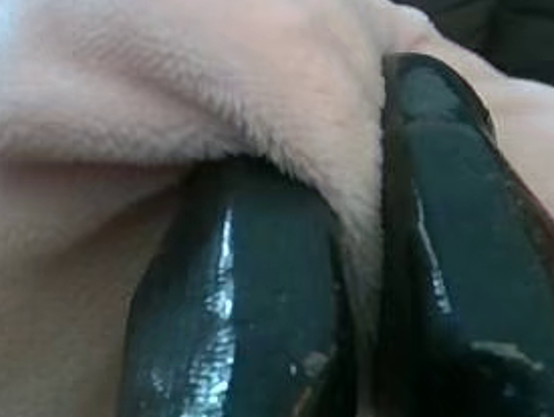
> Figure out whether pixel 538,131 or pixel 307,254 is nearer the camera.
Pixel 307,254.
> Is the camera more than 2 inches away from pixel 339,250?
Yes.
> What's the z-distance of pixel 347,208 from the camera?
I'd say 2.7 inches.
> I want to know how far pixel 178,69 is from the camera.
It's about 2.7 inches away.
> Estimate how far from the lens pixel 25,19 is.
Maybe 2.9 inches.
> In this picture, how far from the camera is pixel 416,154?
2.8 inches.
